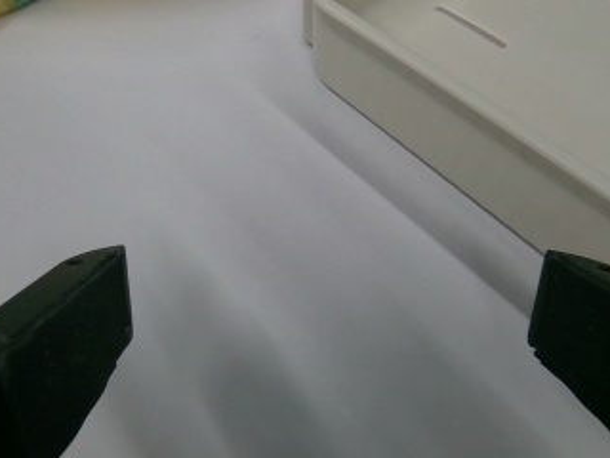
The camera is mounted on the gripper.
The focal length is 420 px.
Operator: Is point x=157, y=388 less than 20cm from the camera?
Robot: yes
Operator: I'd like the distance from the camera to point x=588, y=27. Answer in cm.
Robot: 18.0cm
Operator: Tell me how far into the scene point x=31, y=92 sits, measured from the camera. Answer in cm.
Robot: 16.0cm
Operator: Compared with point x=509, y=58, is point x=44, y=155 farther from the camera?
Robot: no
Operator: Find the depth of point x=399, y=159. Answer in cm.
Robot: 14.9cm
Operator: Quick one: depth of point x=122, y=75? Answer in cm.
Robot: 16.5cm
